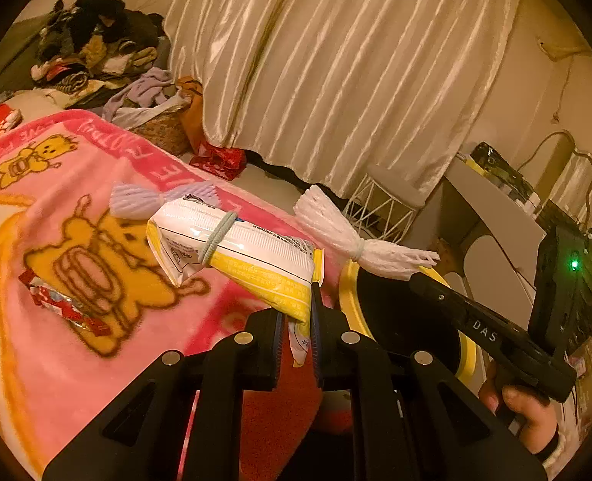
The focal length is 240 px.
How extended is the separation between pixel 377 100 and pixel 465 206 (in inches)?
33.10

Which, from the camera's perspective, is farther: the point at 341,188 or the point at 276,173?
the point at 276,173

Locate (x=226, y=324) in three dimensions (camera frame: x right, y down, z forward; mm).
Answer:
(-66, 79, 207)

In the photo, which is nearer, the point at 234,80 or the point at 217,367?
the point at 217,367

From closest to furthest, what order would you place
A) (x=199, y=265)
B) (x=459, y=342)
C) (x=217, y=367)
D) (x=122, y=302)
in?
(x=217, y=367) → (x=199, y=265) → (x=122, y=302) → (x=459, y=342)

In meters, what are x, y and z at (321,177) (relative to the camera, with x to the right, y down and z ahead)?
(0.161, -0.390, 1.412)

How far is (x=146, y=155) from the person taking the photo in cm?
31.7

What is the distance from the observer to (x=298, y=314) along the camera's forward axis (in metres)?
0.098

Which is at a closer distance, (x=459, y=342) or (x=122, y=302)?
(x=122, y=302)

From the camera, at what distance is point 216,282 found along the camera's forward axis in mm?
236

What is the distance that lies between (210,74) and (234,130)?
1.332ft

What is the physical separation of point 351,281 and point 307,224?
0.380 feet

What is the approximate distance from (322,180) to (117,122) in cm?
130.5

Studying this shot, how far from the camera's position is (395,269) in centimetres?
19.9

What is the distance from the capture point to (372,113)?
43.72 inches

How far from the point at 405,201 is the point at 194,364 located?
111.1 centimetres

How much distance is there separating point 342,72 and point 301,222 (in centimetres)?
122.1

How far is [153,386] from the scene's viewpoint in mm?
52

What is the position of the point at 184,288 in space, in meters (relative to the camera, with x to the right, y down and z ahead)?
(-0.113, 0.048, 0.215)

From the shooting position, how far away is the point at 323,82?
1.083 m

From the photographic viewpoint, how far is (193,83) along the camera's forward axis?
113.1cm

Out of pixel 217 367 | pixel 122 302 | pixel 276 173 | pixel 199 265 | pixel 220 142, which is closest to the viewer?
pixel 217 367

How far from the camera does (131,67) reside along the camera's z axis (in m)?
0.922
